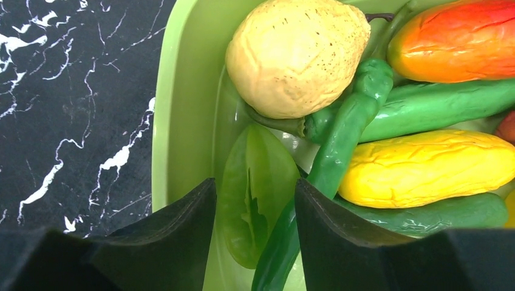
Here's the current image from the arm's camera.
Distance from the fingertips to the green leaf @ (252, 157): 0.016 m.
